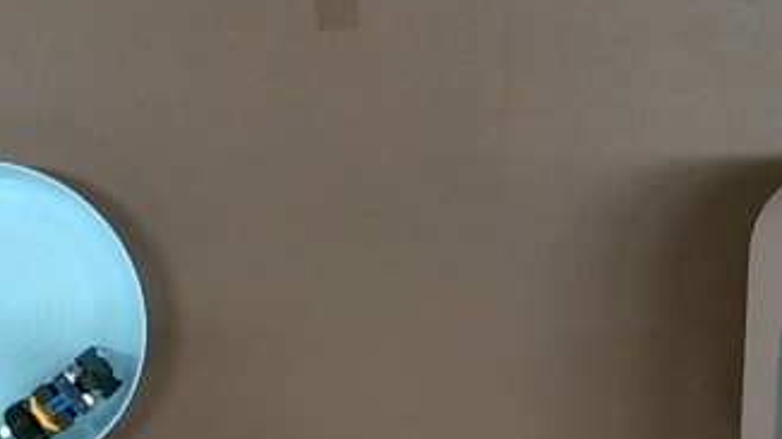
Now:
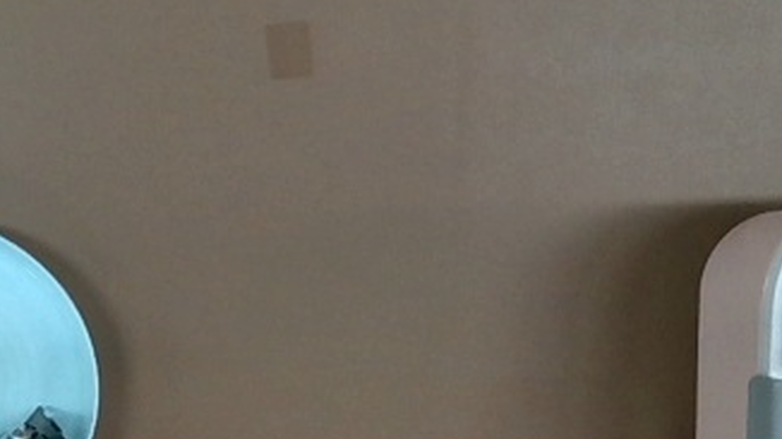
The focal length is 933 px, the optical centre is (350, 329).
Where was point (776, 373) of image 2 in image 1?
out of view
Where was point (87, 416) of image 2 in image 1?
[136, 356]
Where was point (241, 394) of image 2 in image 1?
[283, 340]
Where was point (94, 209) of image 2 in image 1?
[147, 157]
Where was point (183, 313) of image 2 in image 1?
[229, 259]
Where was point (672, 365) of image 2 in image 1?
[721, 325]
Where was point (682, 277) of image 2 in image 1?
[734, 233]
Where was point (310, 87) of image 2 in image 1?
[356, 38]
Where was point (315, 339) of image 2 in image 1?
[357, 288]
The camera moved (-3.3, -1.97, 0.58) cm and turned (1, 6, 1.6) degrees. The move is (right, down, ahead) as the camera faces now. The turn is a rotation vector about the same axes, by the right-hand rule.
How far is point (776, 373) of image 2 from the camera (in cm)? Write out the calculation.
Match in image 1: out of view, so can't triangulate
Depth ≈ 38.7 cm
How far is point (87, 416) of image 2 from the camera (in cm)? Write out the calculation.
Match in image 1: (136, 356)
Lens distortion: small
Corrected for the turn = (136, 356) rotated by (-1, -6, -1.6) degrees = (31, 381)
Disparity in x = 31 - 87 = -56 px
Pixels from centre = 31 - 350 = -319 px
Depth = (focal length · move right - pixels from centre · move ahead) / disparity = (933 · (-3.3) - (-319) · 0.58) / (-56) = (-3078.9 - (-185.02)) / (-56) = -2893.88 / (-56) = 51.7 cm
